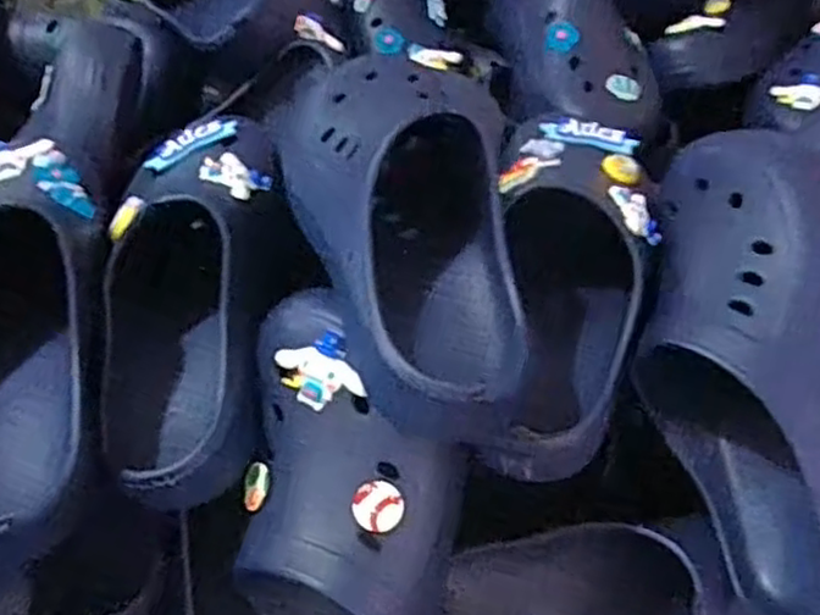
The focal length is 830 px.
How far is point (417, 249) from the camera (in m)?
0.411
